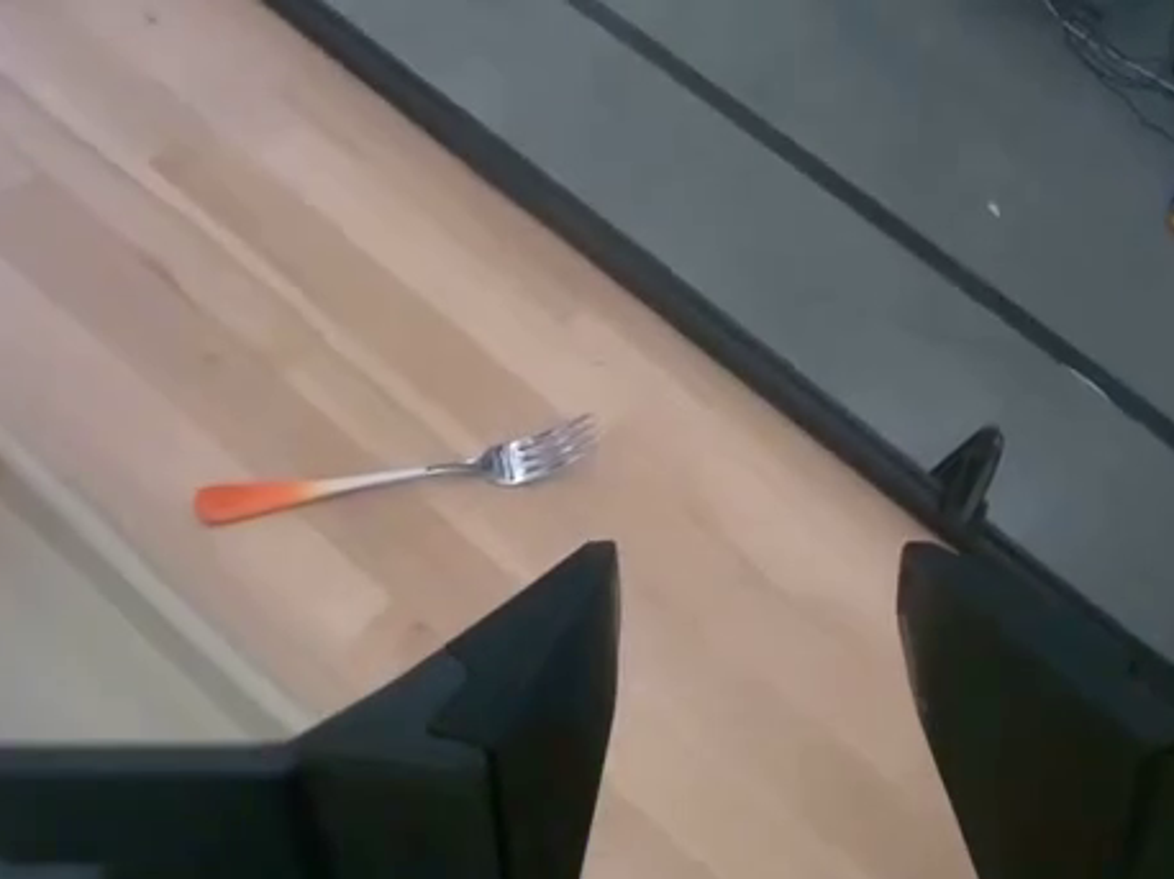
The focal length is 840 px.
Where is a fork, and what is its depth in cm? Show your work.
Pixel: (398, 475)
Edge pixels: (199, 516), (589, 443)
Apparent size = sqrt((589 - 199)^2 + (516 - 443)^2) = 397 px
Physical size ≈ 20.3 cm
Distance from the camera = focal length * physical size / apparent size = 840 * 20.3 / 397 = 43.0 cm
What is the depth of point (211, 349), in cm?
44.9
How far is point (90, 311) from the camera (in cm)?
44.0
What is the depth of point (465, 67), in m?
1.84
